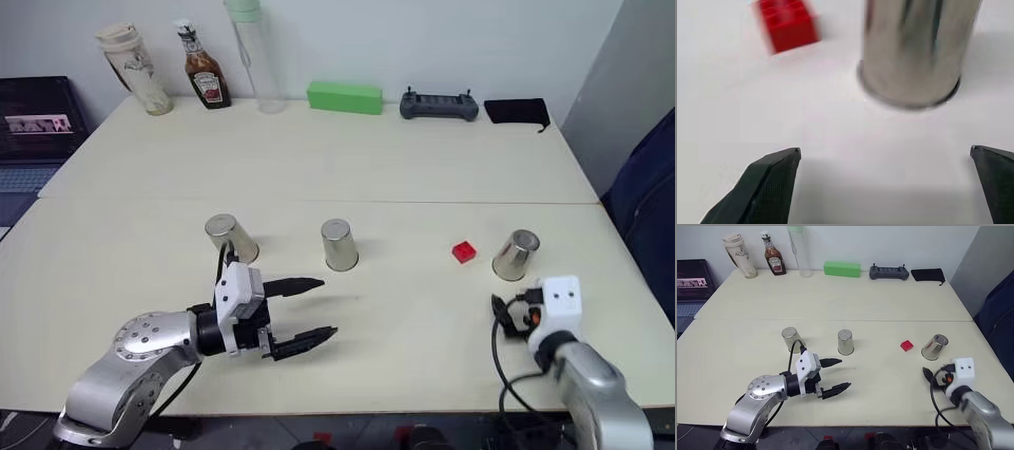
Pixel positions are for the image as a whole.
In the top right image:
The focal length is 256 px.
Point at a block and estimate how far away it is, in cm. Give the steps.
Pixel: (788, 20)
Edges: (764, 26), (809, 12)
Size in the image = √((809 - 764)² + (26 - 12)²) = 47 px
Actual size ≈ 2.8 cm
Distance = focal length · actual size / size in the image = 256 · 2.8 / 47 = 15.3 cm
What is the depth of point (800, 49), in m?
0.16
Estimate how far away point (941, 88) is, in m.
0.12
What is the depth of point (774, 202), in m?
0.07
